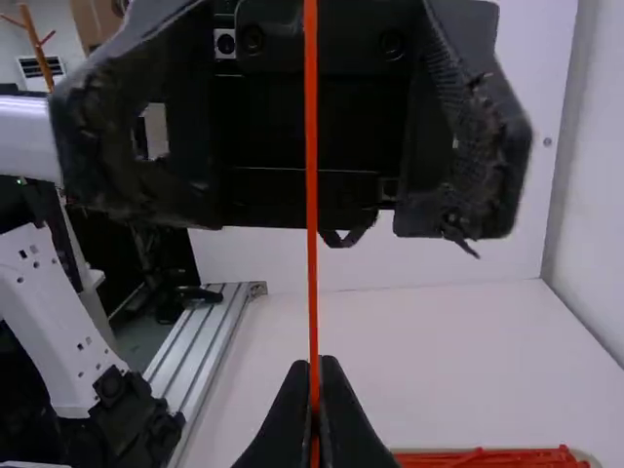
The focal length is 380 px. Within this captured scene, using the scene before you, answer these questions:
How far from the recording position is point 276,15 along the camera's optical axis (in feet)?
0.36

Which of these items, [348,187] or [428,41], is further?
[348,187]

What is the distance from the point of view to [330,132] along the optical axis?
0.12 meters

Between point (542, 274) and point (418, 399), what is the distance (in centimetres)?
46.3

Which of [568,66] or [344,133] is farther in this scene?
[568,66]

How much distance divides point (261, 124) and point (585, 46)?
2.592 feet

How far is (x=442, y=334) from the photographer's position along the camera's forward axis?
28.13 inches

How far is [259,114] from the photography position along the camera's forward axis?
0.407 feet

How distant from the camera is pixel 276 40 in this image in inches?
4.38

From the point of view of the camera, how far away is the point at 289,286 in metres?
0.90

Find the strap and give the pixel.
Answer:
(311, 244)

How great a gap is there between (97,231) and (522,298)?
1891 millimetres

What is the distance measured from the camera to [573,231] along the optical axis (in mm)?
749

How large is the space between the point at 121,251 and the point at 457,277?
185.8 centimetres

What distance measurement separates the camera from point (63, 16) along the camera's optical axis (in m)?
2.89

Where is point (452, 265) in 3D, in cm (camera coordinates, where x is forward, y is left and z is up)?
(84.5, -30.9, -6.0)

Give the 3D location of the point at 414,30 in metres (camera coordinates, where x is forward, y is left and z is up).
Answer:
(0.109, -0.029, 0.059)

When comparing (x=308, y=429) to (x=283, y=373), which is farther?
(x=283, y=373)
